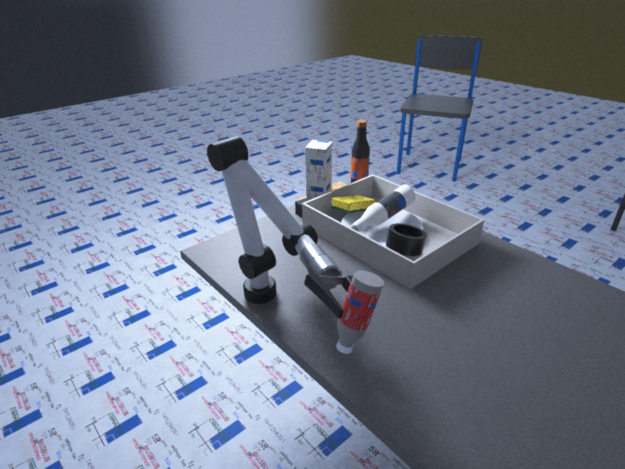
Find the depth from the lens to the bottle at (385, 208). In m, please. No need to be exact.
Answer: 1.2 m
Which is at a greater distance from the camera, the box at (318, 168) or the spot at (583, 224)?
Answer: the spot at (583, 224)
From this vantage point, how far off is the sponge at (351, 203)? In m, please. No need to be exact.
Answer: 1.3 m
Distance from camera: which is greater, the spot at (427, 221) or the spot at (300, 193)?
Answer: the spot at (300, 193)
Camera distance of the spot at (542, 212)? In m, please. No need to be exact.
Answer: 2.6 m
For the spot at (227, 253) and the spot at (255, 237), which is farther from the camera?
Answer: the spot at (227, 253)
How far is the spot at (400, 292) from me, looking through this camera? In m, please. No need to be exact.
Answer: 1.0 m
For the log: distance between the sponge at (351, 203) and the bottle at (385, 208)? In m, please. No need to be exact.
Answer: 0.1 m
